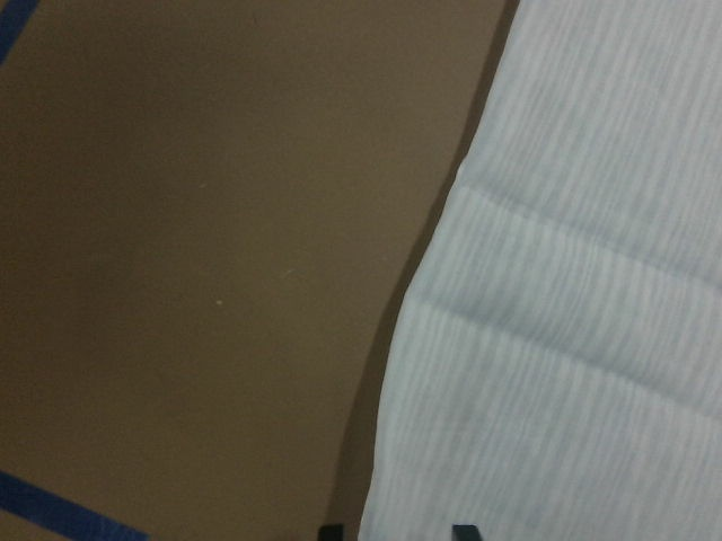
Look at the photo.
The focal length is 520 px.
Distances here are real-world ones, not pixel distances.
Operator: How far is the spot at pixel <11, 293> away from the spot at pixel <173, 336>?
Robot: The segment joining the spot at pixel <11, 293> and the spot at pixel <173, 336> has a length of 2.1 inches.
Operator: Camera-to-spot at pixel <675, 283> range?
Robot: The camera is separated from the spot at pixel <675, 283> by 7.3 inches.
Operator: Depth to the spot at pixel <113, 356>, please.
Robot: The estimated depth of the spot at pixel <113, 356> from the camera is 6.7 inches.
Operator: Could you estimate how far the spot at pixel <533, 522> is from the camera?
Robot: Seen from the camera, the spot at pixel <533, 522> lies at a depth of 6.6 inches.
Operator: Depth estimate for the spot at pixel <173, 336>, please.
Robot: The estimated depth of the spot at pixel <173, 336> from the camera is 6.8 inches.
Operator: Depth estimate for the spot at pixel <266, 298>, please.
Robot: The spot at pixel <266, 298> appears at a camera distance of 6.9 inches.
Operator: Give an estimate of the distance between the spot at pixel <533, 522> and the spot at pixel <266, 298>.
Robot: The estimated distance from the spot at pixel <266, 298> to the spot at pixel <533, 522> is 4.4 inches.
Operator: how far is the spot at pixel <113, 356> from the spot at pixel <675, 283> in real life
Robot: The straight-line distance between the spot at pixel <675, 283> and the spot at pixel <113, 356> is 7.6 inches.
